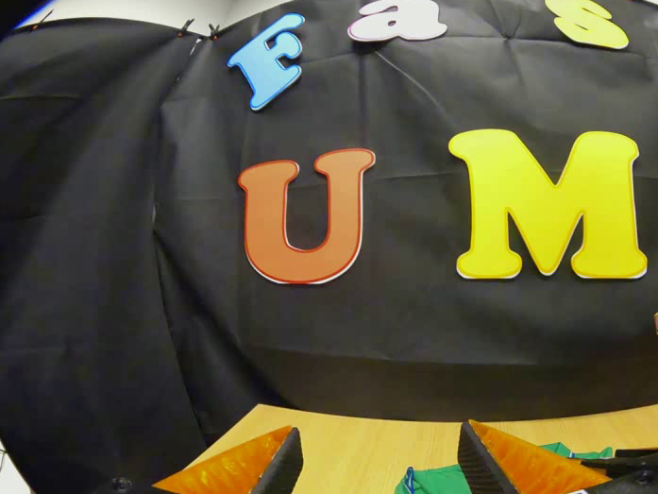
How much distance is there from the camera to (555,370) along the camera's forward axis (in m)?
0.368

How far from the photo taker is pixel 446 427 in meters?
0.429

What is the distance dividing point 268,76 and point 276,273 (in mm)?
456

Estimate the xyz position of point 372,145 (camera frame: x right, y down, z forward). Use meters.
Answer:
(0.066, -0.192, 0.473)

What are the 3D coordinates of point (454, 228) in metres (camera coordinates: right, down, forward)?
(0.190, -0.037, 0.434)

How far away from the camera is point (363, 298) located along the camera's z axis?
486mm

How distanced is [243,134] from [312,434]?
2.148 ft

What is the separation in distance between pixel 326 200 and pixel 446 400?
0.453 m

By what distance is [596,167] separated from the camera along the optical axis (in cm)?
33.5

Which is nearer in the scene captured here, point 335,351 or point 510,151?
point 510,151

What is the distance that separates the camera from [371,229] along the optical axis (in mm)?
479

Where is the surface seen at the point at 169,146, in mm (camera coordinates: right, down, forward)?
(-368, -268, 590)

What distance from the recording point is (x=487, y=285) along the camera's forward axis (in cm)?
41.5

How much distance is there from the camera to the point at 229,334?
0.581m

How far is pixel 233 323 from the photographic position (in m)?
0.577

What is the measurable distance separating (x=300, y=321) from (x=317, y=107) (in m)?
0.443

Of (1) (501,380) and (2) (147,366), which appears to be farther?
(2) (147,366)

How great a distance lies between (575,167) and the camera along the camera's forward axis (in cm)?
35.0

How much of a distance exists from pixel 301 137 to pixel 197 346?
0.531 m

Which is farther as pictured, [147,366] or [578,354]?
[147,366]

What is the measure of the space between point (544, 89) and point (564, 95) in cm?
3.9
